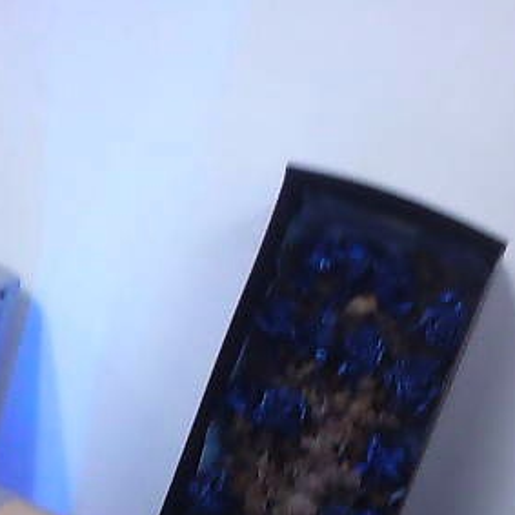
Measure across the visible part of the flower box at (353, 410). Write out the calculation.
Real span ≈ 21.1 cm
Opposite edges: (218, 358), (427, 439)
Span in the image = √((427 − 218)² + (439 − 358)²) = 224 px
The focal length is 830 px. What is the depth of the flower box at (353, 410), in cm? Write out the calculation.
Depth = focal length × real span ÷ span in the image = 830 × 21.1 ÷ 224 = 78.2 cm
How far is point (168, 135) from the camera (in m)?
0.901
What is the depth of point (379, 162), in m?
0.842
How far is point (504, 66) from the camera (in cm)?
79.4
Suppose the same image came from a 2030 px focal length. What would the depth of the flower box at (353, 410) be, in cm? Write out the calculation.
Depth = focal length × real span ÷ span in the image = 2030 × 21.1 ÷ 224 = 191.2 cm
